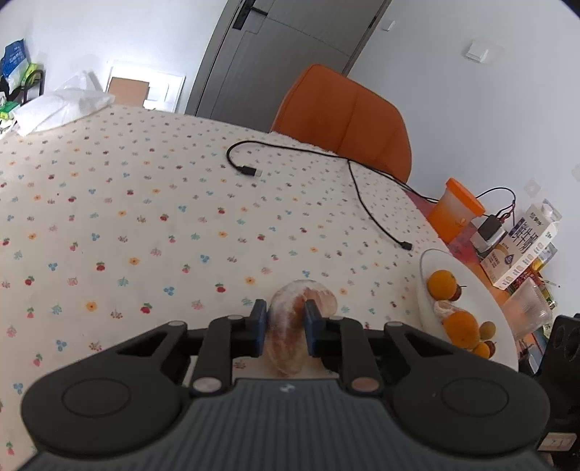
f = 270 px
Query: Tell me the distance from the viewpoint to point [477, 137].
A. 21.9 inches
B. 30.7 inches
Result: B
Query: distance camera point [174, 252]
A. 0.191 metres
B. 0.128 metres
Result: A
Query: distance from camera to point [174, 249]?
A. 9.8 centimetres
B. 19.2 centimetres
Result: B
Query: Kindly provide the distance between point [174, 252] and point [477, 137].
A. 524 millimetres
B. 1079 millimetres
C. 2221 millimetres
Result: B
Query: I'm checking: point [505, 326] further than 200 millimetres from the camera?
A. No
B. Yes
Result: B
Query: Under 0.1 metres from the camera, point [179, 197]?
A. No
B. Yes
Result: A
